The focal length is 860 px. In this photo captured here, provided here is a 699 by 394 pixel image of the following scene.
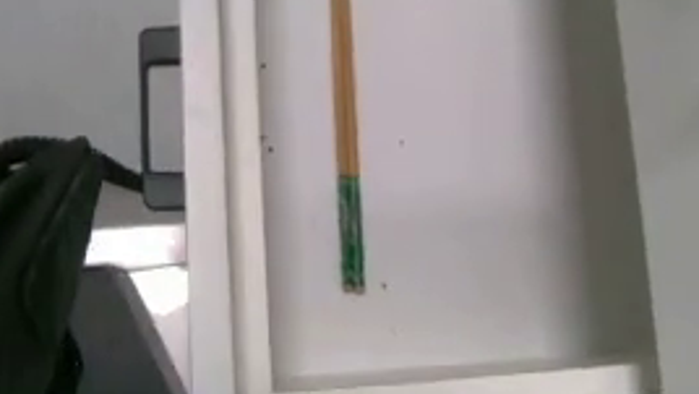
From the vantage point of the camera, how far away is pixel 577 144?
20.46 inches

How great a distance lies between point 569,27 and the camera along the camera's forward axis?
52.7cm

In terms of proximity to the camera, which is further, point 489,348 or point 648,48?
point 489,348

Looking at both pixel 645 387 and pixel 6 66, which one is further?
pixel 6 66

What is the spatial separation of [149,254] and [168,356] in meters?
0.08

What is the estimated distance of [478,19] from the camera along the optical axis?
1.718ft

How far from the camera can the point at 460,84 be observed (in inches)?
20.44

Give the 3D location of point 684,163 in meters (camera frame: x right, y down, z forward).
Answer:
(0.134, -0.013, 0.335)

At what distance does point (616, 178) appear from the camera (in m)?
0.52

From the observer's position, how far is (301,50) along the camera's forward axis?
526 millimetres

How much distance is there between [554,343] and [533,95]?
15.1 cm

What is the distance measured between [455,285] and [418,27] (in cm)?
15.9

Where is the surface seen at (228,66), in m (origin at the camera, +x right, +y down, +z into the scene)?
(-0.054, -0.058, 0.381)

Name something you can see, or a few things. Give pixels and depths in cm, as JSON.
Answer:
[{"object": "drawer", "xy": [202, 110], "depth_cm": 35.1}, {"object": "wooden chopstick", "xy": [345, 110], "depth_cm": 51.6}]

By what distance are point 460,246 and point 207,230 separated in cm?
20.1

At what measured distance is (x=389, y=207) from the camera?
50.9 cm

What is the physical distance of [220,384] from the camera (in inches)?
13.81
